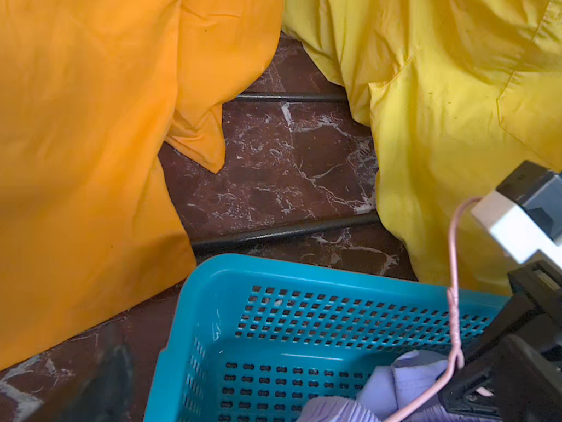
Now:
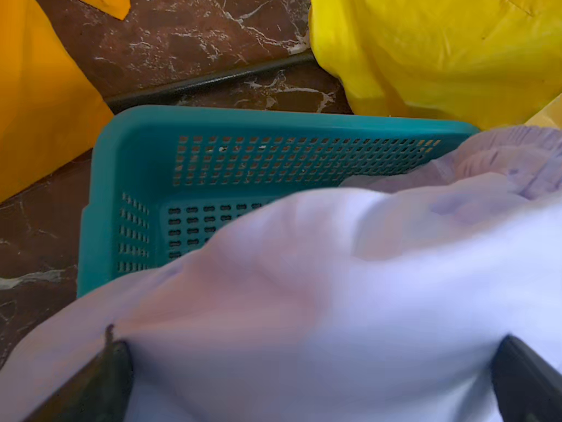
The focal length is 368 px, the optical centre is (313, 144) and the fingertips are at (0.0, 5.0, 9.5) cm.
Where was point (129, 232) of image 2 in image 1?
[192, 384]
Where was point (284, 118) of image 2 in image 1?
[352, 278]
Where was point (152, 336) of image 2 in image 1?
out of view
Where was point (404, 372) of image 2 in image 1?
out of view
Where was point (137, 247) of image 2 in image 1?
[193, 403]
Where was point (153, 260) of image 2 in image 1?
[203, 419]
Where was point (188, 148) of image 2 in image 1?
[258, 299]
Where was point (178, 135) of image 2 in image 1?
[252, 285]
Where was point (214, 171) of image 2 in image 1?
[276, 326]
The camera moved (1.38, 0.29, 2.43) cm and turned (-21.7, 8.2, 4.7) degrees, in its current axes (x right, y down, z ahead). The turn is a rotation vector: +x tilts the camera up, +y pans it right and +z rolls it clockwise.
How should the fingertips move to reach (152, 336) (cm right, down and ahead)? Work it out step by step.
Match in image 1: out of view, so can't triangulate
Depth ≈ 9.0 cm
Right of the camera ≈ -3.9 cm
Down from the camera ≈ 4.4 cm
Offset = (right, down, depth) - fingertips = (-3.9, 4.4, 9.0) - (0.0, 5.0, 9.5) = (-3.9, -0.6, -0.5) cm
Is that point where the fingertips would close? maybe
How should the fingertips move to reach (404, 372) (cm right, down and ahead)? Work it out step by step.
Match in image 1: out of view, so can't triangulate
Depth ≈ 8.7 cm
Right of the camera ≈ 2.2 cm
Down from the camera ≈ 5.1 cm
Offset = (right, down, depth) - fingertips = (2.2, 5.1, 8.7) - (0.0, 5.0, 9.5) = (2.2, 0.1, -0.8) cm
Is that point where the fingertips would close? maybe
